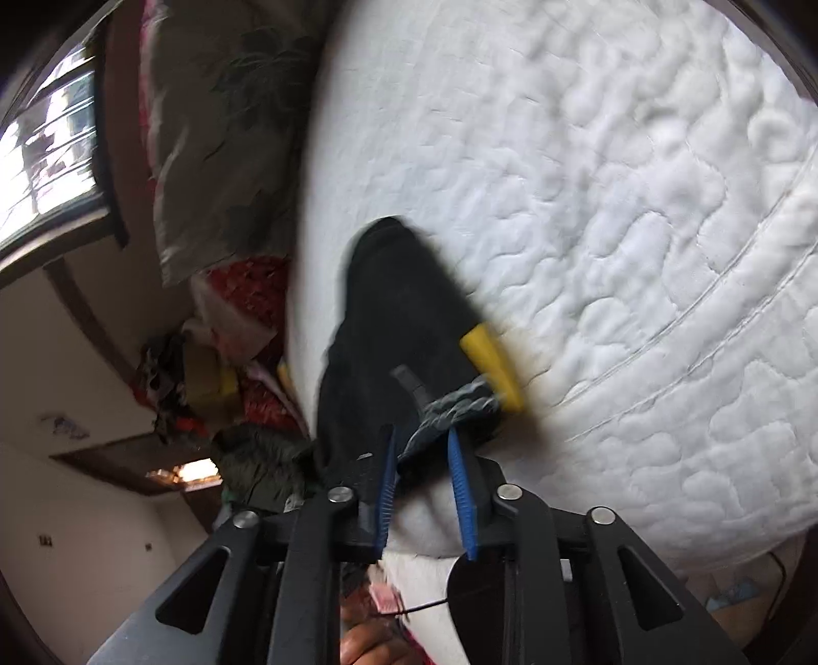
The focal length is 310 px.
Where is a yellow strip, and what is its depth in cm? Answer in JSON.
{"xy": [478, 342], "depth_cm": 12.5}
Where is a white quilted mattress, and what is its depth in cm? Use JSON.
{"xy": [609, 169], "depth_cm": 7.3}
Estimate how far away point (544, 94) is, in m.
0.08
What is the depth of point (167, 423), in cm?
107.8
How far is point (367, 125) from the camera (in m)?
0.18
